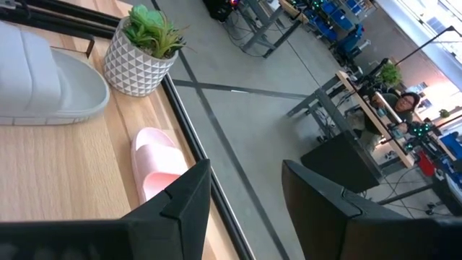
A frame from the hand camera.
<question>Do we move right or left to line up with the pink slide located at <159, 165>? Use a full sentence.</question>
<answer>In this image, the pink slide located at <159, 165> sits on the gripper's left.</answer>
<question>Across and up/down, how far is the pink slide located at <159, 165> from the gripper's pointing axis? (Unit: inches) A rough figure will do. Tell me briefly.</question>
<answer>The gripper should go 5 in left and 6 in down.</answer>
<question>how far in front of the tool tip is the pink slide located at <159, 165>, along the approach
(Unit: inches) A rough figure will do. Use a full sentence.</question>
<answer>The gripper's remaining advance to be level with the pink slide located at <159, 165> is 11 in.</answer>
